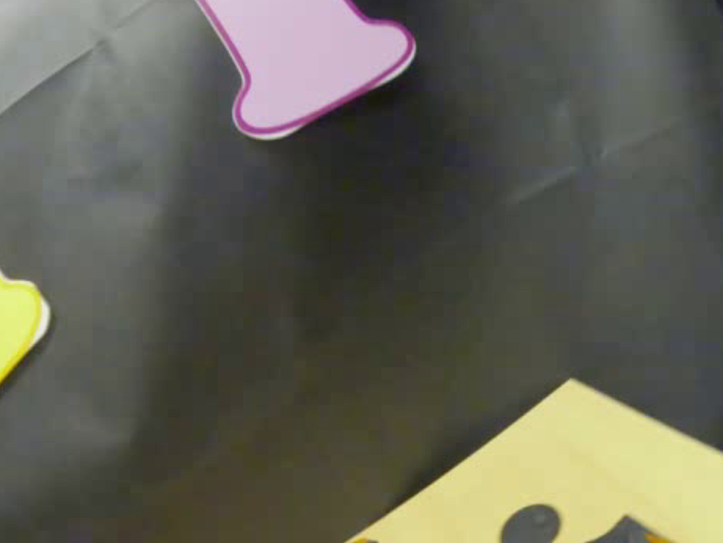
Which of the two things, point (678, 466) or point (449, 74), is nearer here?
point (678, 466)

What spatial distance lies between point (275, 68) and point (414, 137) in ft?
0.455

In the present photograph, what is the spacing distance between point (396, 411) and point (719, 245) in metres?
0.403

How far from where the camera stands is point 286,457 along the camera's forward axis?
41.3 cm

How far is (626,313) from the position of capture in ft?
1.528

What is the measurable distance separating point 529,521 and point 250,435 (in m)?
0.246

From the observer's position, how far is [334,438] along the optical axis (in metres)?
0.425

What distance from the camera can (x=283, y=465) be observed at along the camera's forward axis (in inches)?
16.25

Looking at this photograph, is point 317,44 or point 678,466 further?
point 317,44

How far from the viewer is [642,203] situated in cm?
45.1

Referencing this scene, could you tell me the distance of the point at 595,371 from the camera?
476mm

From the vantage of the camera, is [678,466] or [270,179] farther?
[270,179]

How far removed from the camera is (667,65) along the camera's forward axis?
16.89 inches

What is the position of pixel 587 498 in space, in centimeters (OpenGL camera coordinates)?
(16.6, -19.6, -31.8)

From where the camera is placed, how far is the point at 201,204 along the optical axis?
1.232 feet

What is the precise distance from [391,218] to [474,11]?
0.247 meters

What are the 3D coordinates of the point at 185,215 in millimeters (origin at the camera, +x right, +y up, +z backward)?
(-138, 51, -372)

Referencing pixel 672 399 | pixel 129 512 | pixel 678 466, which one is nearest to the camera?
pixel 678 466

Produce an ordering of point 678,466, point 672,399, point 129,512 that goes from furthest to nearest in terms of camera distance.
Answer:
point 672,399 → point 129,512 → point 678,466

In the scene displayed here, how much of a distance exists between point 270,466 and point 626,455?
306 millimetres

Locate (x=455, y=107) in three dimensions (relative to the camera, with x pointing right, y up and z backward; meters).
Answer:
(0.075, 0.167, -0.423)

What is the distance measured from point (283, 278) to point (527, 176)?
0.794 ft

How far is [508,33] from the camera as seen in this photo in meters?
0.426
